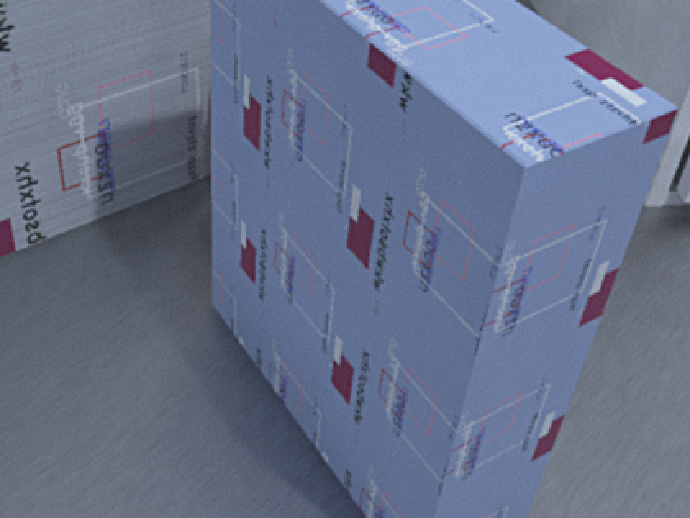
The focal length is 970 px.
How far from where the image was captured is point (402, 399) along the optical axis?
0.350 m

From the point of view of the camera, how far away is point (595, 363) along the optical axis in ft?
1.605

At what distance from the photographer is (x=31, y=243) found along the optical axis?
51.1 cm

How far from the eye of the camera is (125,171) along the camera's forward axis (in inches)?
20.56

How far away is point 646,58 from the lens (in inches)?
22.42

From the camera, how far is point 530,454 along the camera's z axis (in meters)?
0.375

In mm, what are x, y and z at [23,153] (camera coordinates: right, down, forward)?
(-161, -53, 471)

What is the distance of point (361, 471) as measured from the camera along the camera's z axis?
40.3 centimetres

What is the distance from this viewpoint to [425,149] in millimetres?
283

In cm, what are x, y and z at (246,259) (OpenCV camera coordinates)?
(-4.4, 0.0, 43.2)

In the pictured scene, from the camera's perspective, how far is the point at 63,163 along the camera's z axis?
1.611 ft
